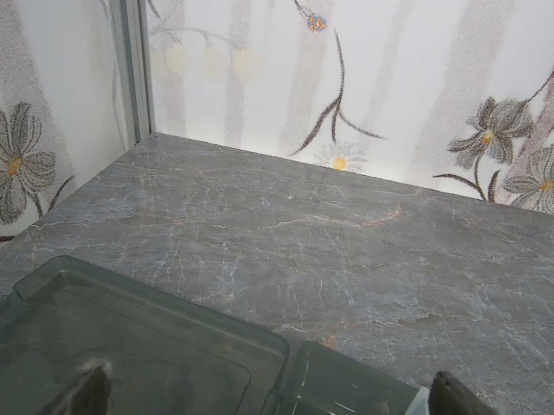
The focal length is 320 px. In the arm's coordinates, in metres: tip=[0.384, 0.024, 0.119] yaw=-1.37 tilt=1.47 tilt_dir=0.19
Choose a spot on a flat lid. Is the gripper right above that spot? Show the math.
Flat lid: pixel (120, 338)
Spot straight below the gripper: below the image
Offset right in the image ~ -0.088 m
Offset up in the image ~ 0.088 m
Image right, in the arm's axes = (cos(yaw), sin(yaw)) = (cos(-1.37), sin(-1.37)) = (0.199, -0.980)
Image up, in the arm's axes = (-sin(yaw), cos(yaw)) = (0.980, 0.199)
Move = offset right * image right + offset up * image up = -0.088 * (0.199, -0.980) + 0.088 * (0.980, 0.199) = (0.069, 0.104) m
New position = tip + move = (0.384, 0.024) + (0.069, 0.104) = (0.453, 0.128) m
Distance to move = sqrt(0.069**2 + 0.104**2) = 0.125 m
Lined up (within 0.02 m)? 0.125 >= 0.02, so no
